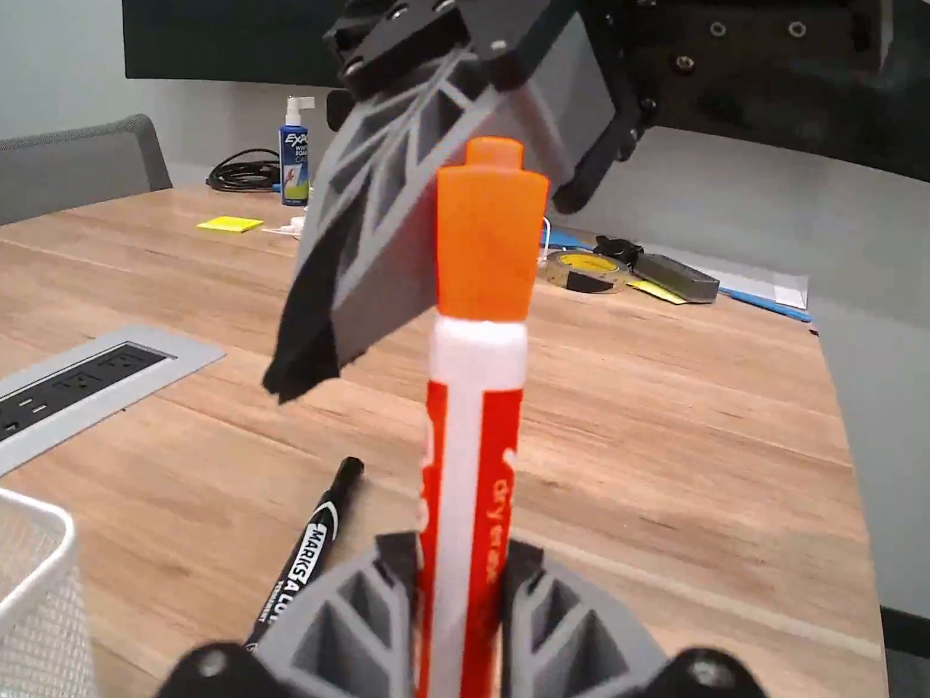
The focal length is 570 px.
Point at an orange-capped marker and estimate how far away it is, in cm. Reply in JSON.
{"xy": [491, 202], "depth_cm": 8.9}
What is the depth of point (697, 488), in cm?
38.9
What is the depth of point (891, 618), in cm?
116.1
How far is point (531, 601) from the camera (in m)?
0.094
